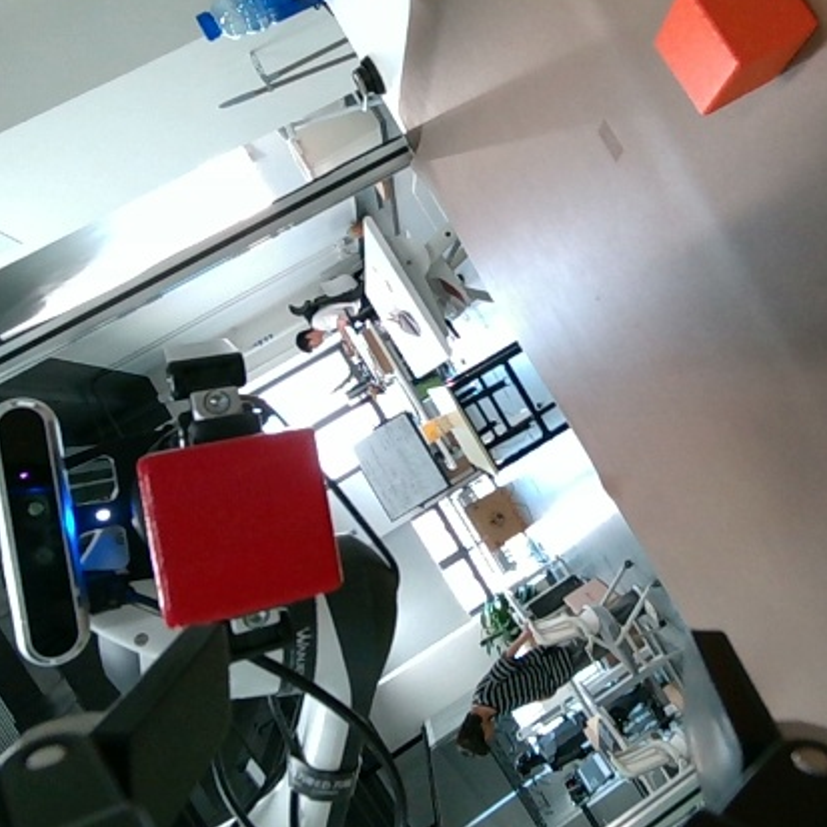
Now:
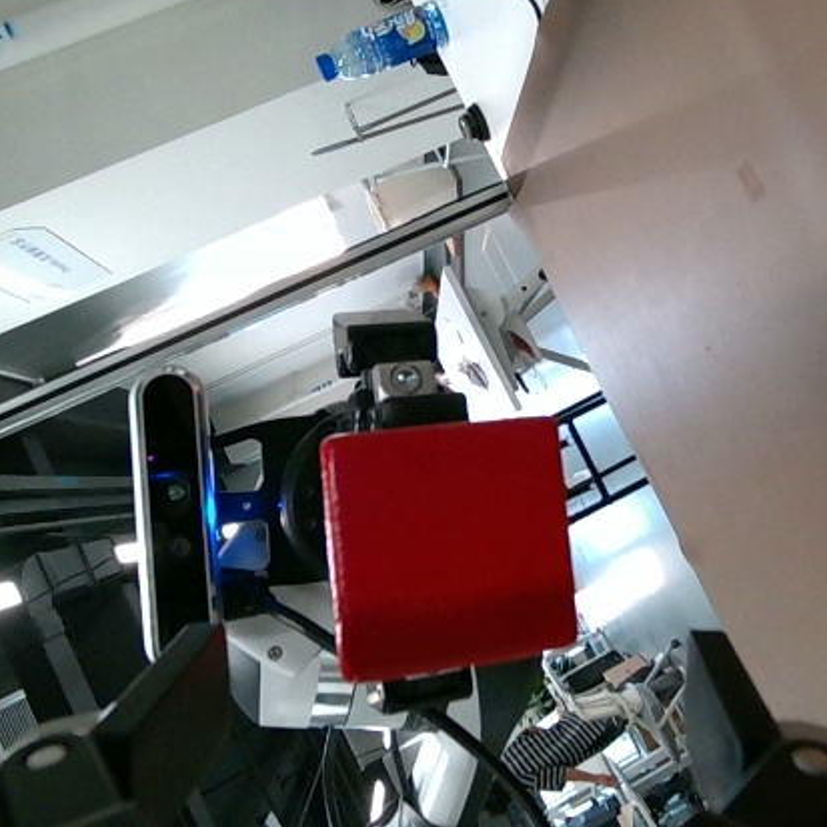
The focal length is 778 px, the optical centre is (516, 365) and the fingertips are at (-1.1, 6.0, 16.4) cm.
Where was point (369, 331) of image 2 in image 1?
[188, 365]
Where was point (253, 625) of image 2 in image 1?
[118, 616]
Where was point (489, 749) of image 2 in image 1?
[346, 701]
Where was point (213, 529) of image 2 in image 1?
[73, 538]
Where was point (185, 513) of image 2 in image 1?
[45, 526]
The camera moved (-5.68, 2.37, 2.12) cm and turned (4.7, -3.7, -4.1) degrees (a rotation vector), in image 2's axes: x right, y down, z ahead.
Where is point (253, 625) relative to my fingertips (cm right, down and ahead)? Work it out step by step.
Match in image 1: (118, 616)
Lens distortion: small
Without the rotation = (118, 616) rotated by (-4.7, 3.7, 4.1) degrees = (150, 652)
Parallax in x = 150 - 253 = -103 px
Pixels from centre = 150 - 516 = -366 px
Depth = (focal length * move right - pixels from centre * move ahead) / parallax = (778 * (-5.68) - (-366) * 2.12) / (-103) = (-4419.04 - (-775.92)) / (-103) = -3643.12 / (-103) = 35.4 cm
Right of the camera = (x - centre x) * depth / focal length = (253 - 516) * 35.4 / 778 = -12.0 cm
Down from the camera = (y - centre y) * depth / focal length = (625 - 365) * 35.4 / 778 = 11.8 cm
Offset = (right, down, depth) - fingertips = (-12.0, 11.8, 35.4) - (-1.1, 6.0, 16.4) = (-10.9, 5.8, 19.0) cm
Is that point where the fingertips would close? no
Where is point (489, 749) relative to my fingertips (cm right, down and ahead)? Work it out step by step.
Match in image 1: (346, 701)
Lens distortion: small
Without the rotation = (346, 701) rotated by (-4.7, 3.7, 4.1) degrees = (366, 763)
Parallax in x = 366 - 489 = -123 px
Pixels from centre = 366 - 516 = -150 px
Depth = (focal length * move right - pixels from centre * move ahead) / parallax = (778 * (-5.68) - (-150) * 2.12) / (-123) = (-4419.04 - (-318)) / (-123) = -4101.04 / (-123) = 33.3 cm
Right of the camera: about -1.1 cm
Down from the camera: about 16.6 cm
Offset = (right, down, depth) - fingertips = (-1.1, 16.6, 33.3) - (-1.1, 6.0, 16.4) = (0.0, 10.6, 16.9) cm
Is that point where the fingertips would close? no
